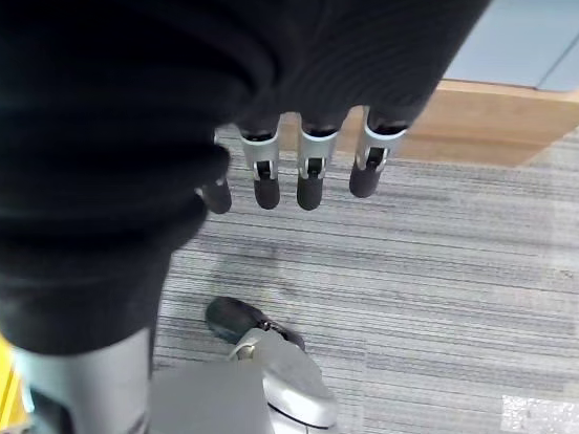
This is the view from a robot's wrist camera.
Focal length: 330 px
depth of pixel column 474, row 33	45.3 centimeters
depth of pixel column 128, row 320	6.2 centimeters
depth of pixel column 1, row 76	4.3 centimeters
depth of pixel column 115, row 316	6.0 centimeters
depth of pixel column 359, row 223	62.9 centimeters
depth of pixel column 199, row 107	6.2 centimeters
